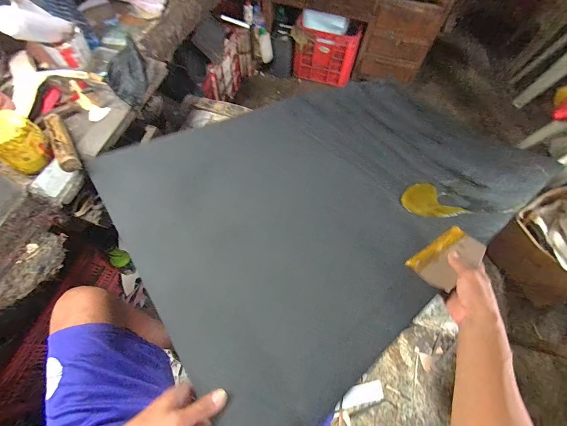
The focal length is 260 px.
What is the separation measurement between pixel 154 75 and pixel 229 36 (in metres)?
0.869

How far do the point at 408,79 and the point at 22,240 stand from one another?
5.688 feet

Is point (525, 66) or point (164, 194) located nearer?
point (164, 194)

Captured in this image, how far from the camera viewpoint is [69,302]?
522mm

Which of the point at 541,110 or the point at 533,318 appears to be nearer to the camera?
the point at 533,318

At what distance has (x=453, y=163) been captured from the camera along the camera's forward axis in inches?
29.35

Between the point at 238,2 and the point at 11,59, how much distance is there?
3.132 ft

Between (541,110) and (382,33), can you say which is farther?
(541,110)

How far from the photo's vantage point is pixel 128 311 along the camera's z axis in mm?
543

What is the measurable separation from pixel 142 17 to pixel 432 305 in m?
1.184

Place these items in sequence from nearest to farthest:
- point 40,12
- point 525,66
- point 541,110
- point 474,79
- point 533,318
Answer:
point 40,12 → point 533,318 → point 541,110 → point 525,66 → point 474,79

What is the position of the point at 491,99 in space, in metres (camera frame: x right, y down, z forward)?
(1.481, -0.807, 1.864)

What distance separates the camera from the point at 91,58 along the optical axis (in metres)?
0.706

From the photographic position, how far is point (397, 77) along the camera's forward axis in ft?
4.833

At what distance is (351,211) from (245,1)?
1234 millimetres

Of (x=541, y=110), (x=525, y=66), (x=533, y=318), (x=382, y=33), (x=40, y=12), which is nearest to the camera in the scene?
(x=40, y=12)

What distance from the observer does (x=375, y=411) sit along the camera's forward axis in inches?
36.30

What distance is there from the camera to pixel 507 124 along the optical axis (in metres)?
1.722

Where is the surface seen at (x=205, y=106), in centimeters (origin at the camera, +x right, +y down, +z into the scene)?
(-26.5, -36.2, 89.3)

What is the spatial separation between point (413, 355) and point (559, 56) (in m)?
1.867

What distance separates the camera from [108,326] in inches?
20.47

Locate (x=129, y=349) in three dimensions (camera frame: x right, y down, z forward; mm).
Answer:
(-308, 273, 526)

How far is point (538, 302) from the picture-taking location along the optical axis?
106.7 centimetres
